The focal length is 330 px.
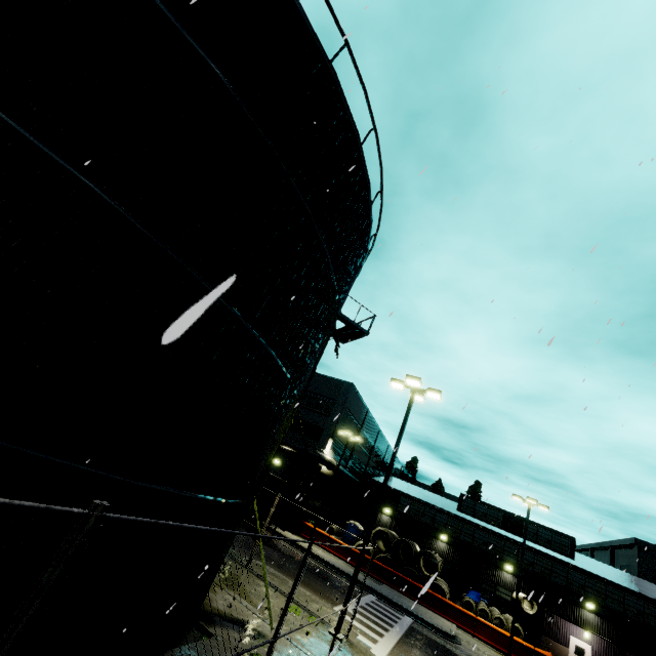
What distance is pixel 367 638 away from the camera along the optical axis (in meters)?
13.5

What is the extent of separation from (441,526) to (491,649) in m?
12.2

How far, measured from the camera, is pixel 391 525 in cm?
3550

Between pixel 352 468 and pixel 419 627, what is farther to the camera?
pixel 352 468

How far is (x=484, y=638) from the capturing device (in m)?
22.6

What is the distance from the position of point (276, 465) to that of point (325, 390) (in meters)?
9.27

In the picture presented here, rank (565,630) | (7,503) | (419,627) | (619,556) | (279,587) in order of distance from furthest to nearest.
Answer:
(619,556)
(565,630)
(419,627)
(279,587)
(7,503)

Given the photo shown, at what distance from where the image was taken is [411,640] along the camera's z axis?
52.6ft

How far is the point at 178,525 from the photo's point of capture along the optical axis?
3.41 m

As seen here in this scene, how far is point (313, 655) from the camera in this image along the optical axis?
30.1 feet

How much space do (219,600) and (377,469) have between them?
45378mm

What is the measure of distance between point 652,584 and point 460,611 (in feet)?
90.0

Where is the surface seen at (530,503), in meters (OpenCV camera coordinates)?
(15.66, 13.60, 25.38)

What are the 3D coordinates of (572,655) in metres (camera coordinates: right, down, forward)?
(20.80, 27.86, 27.91)

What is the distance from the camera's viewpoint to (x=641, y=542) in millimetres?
42750

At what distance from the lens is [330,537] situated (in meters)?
28.8

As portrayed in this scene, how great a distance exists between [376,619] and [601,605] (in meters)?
24.9

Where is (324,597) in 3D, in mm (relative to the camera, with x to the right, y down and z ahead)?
(-176, 13189, 16078)

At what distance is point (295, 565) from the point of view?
19.5 meters

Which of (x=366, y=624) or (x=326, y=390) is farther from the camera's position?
(x=326, y=390)

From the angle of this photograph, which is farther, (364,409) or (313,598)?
(364,409)

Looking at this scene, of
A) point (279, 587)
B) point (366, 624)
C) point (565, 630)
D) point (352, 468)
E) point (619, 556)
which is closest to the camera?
point (279, 587)

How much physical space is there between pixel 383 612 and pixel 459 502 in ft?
73.3
